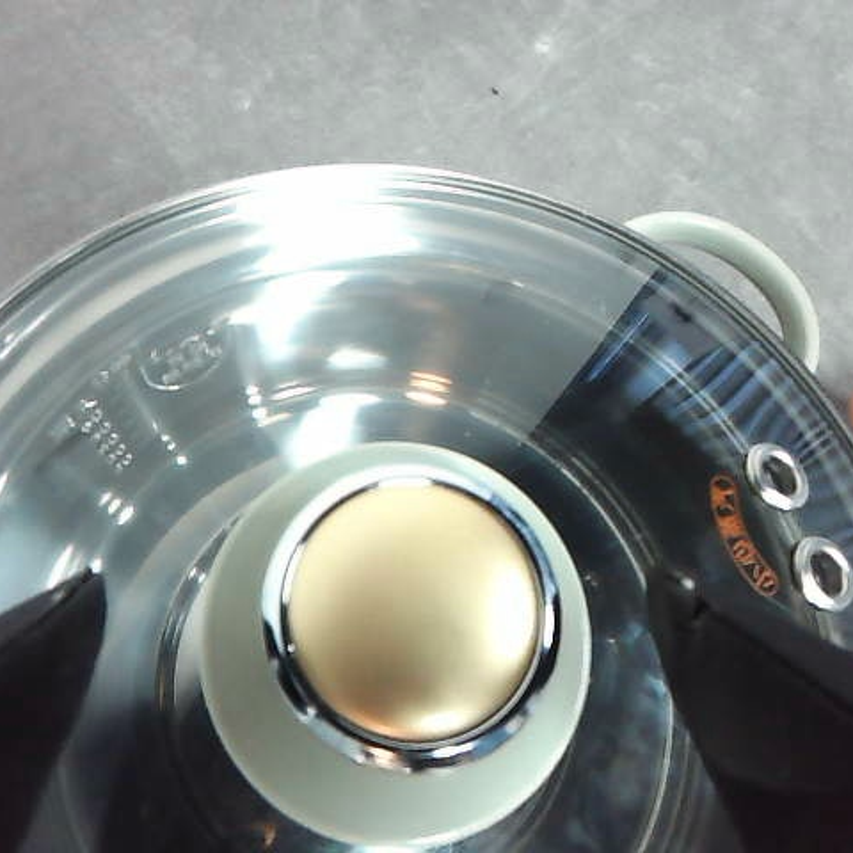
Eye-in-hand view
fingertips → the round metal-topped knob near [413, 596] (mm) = 12
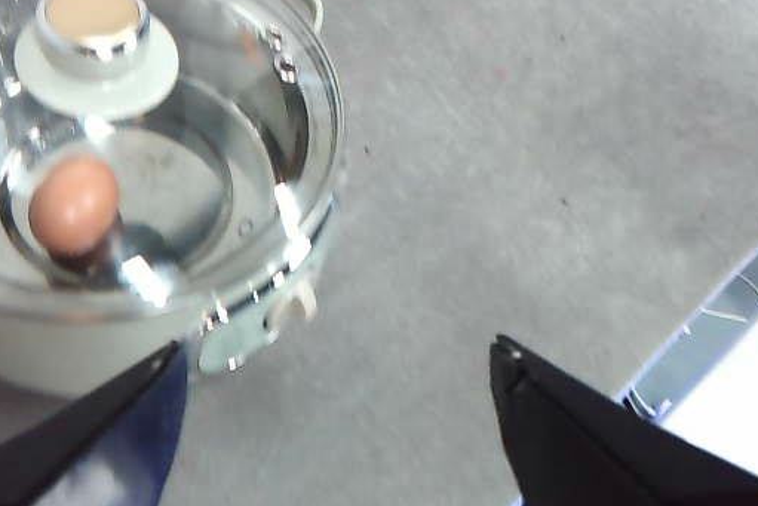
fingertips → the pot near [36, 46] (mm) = 236
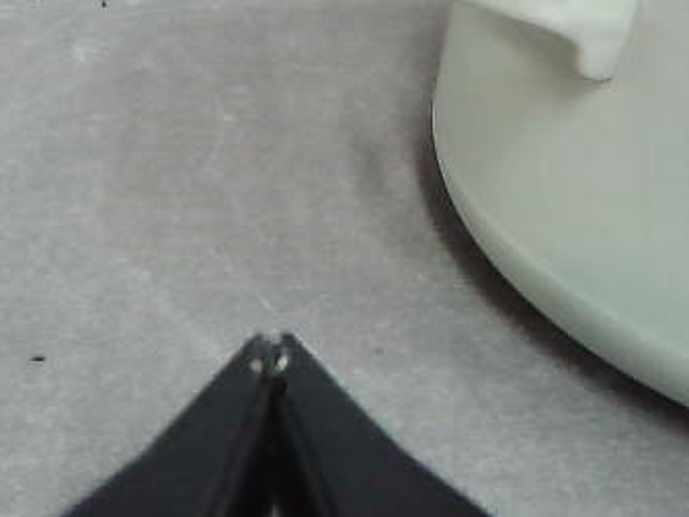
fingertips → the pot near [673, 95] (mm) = 119
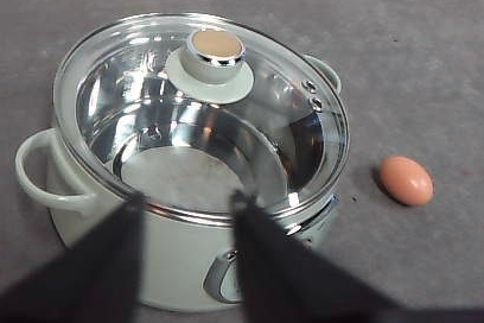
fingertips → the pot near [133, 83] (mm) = 364
